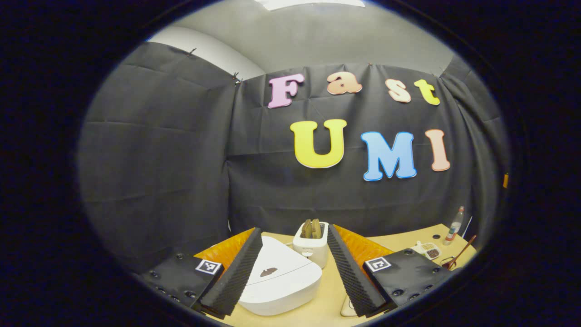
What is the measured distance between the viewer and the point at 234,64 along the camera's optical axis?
163.3cm

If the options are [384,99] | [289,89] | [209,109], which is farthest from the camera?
[289,89]

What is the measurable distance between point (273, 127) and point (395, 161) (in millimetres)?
724

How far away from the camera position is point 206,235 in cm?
62.4

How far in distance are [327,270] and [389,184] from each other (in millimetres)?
546

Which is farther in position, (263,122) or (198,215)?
(263,122)

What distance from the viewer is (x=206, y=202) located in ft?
2.25

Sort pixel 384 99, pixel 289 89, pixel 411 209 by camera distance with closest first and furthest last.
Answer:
pixel 411 209, pixel 384 99, pixel 289 89

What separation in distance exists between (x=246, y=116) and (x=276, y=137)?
1.027 feet

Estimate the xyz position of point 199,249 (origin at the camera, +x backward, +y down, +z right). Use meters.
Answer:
(-0.546, 0.525, -0.510)

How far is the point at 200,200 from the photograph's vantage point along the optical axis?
65.3 centimetres

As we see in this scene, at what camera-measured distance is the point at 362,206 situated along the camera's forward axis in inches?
25.87

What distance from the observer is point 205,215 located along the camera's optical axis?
2.152ft

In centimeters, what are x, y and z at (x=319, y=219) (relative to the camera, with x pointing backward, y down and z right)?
(-71.3, 32.6, 14.3)

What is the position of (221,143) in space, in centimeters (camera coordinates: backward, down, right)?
(-84.4, -15.9, -45.5)

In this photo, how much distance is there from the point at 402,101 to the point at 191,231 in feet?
4.76

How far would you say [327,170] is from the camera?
71.7 centimetres

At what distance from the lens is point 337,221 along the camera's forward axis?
2.259 feet

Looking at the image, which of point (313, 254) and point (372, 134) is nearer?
point (313, 254)

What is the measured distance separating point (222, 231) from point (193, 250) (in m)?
0.25

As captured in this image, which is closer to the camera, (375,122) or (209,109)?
(375,122)

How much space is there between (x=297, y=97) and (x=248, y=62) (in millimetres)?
2182

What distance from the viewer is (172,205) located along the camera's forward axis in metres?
0.48
